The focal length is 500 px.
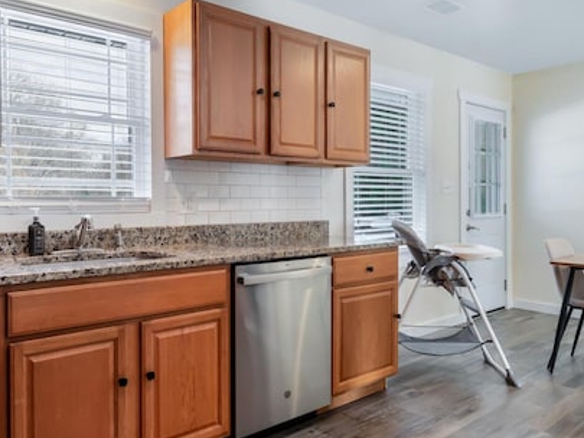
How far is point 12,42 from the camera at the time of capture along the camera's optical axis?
2.21m

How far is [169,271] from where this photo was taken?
2032 mm

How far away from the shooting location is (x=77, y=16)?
7.82 ft

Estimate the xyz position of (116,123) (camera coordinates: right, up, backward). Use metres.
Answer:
(-0.93, 0.51, -2.57)

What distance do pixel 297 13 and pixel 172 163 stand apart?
4.86ft

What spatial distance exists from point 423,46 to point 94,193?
10.4ft

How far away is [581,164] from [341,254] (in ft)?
11.5

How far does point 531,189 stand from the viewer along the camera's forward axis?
215 inches

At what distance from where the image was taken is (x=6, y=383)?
5.38 ft

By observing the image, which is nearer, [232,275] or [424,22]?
[232,275]

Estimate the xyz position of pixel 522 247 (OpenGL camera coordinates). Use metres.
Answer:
(2.41, -0.29, -5.55)

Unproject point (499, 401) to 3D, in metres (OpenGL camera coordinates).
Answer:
(1.18, -1.04, -3.04)

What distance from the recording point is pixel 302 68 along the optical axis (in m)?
2.96

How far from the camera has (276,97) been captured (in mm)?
2826

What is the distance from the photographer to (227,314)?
7.40ft

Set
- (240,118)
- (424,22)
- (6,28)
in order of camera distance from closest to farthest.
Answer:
1. (6,28)
2. (240,118)
3. (424,22)

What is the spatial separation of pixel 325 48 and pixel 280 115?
0.58m

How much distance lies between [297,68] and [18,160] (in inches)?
63.2

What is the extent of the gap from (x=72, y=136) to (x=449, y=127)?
11.3 feet

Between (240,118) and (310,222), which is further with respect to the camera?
(310,222)

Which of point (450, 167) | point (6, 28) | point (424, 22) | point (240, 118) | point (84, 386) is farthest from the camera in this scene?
point (450, 167)

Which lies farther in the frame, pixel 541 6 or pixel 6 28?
pixel 541 6

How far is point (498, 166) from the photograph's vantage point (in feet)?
17.8
